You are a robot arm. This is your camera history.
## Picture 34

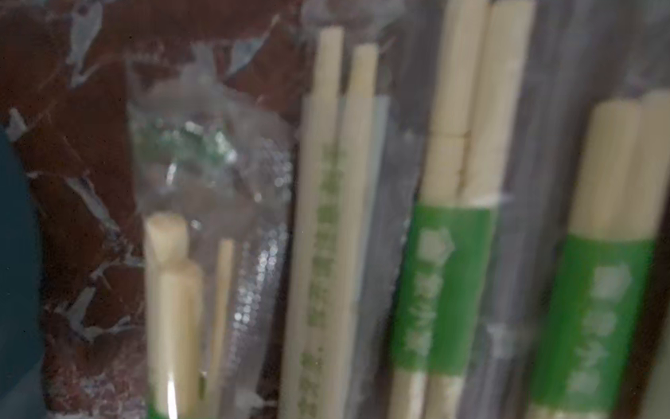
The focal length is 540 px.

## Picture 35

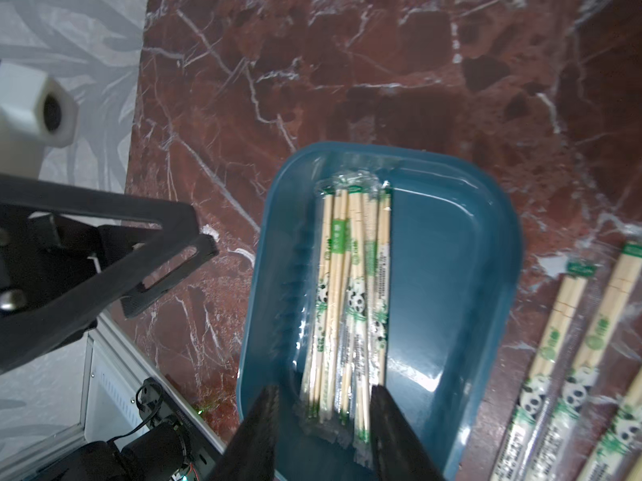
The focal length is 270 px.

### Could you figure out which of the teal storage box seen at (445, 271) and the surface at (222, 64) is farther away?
The surface at (222, 64)

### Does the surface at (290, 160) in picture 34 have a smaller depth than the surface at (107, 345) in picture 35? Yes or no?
Yes

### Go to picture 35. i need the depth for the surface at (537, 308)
7.1 inches

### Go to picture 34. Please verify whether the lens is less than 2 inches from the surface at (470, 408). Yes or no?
No

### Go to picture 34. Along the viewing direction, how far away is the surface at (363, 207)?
3.7 inches

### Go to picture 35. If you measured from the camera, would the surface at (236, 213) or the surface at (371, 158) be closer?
The surface at (371, 158)

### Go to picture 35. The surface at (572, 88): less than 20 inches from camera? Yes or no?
Yes

